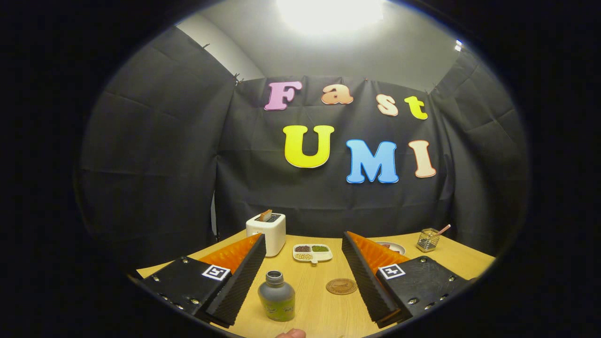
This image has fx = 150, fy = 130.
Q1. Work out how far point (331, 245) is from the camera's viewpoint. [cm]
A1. 63.7 centimeters

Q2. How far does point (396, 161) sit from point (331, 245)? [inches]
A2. 27.1 inches

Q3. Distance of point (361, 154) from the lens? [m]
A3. 0.881 meters

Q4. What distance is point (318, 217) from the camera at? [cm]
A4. 83.2 centimeters

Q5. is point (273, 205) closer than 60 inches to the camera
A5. yes

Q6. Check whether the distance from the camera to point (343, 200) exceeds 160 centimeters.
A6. no

